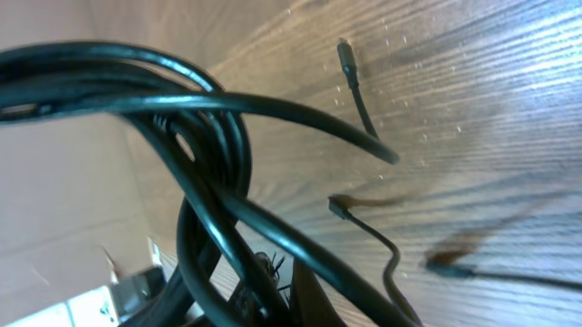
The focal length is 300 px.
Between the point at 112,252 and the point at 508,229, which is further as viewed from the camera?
the point at 112,252

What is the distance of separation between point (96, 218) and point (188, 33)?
1.821 ft

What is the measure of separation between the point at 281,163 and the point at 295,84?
0.087 meters

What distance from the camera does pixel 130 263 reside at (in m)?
0.754

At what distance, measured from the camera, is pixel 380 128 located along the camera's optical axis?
22.6cm

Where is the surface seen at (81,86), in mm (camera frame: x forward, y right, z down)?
(104, -74, -27)

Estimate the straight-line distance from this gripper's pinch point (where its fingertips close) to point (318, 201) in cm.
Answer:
20.2

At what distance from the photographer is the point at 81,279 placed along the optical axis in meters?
0.685

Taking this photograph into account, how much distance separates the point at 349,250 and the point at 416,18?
0.199 meters

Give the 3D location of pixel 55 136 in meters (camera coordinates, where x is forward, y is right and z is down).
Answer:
(0.690, -0.549, -0.059)

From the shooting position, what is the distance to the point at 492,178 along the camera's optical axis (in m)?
0.179

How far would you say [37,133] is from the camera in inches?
26.28

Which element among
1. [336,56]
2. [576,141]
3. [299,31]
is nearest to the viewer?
[576,141]

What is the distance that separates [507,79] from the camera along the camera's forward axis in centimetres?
16.3

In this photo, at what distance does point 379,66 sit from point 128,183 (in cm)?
75.4

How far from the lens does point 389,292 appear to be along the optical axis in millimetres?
251

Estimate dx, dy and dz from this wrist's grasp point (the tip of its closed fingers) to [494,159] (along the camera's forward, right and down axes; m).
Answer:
(0.081, 0.124, -0.036)

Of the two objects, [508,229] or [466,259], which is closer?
[508,229]

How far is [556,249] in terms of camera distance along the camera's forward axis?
0.538 ft

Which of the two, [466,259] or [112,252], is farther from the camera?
[112,252]

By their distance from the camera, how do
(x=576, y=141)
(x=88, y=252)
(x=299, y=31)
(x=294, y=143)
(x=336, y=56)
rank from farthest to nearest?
(x=88, y=252)
(x=294, y=143)
(x=299, y=31)
(x=336, y=56)
(x=576, y=141)

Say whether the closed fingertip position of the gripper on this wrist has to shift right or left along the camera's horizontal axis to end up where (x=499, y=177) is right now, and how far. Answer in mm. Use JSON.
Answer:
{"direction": "right", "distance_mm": 127}

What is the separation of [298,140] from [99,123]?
0.678 meters

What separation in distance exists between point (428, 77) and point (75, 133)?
806 mm

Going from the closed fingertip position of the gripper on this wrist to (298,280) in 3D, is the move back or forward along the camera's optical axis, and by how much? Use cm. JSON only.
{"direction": "back", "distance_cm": 1.9}

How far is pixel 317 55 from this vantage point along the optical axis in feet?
0.835

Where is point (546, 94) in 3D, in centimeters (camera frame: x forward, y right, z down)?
(15.2, 13.4, -3.5)
